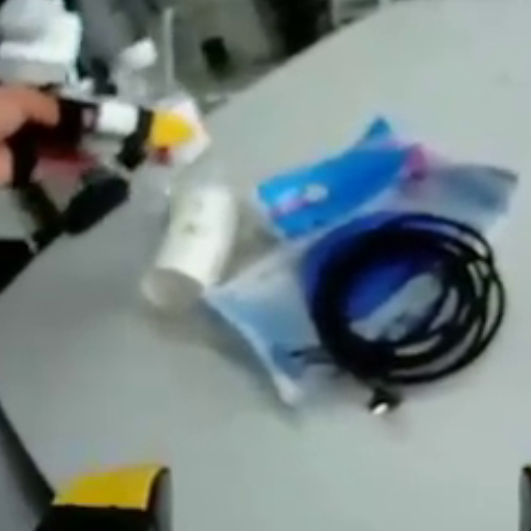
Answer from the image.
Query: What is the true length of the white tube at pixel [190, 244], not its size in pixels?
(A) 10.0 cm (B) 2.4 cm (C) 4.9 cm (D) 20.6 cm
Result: A
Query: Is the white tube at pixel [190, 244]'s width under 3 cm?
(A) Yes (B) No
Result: B
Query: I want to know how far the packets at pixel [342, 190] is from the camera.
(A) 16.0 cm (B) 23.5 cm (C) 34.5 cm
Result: C
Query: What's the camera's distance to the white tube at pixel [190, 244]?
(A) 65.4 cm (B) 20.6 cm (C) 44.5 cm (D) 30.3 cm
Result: D
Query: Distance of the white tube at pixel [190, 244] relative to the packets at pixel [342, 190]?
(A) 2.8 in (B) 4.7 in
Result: B
